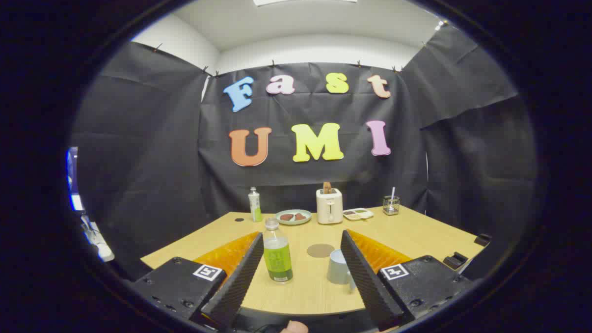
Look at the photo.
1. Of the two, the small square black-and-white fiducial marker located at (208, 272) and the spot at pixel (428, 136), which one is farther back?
spot at pixel (428, 136)
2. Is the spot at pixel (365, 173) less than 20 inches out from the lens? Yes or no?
no
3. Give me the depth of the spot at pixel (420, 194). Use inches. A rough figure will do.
37
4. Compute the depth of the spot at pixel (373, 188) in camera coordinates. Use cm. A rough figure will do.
100
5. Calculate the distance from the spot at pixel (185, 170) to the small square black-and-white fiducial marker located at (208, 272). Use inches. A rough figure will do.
42
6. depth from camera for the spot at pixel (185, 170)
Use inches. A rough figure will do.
35
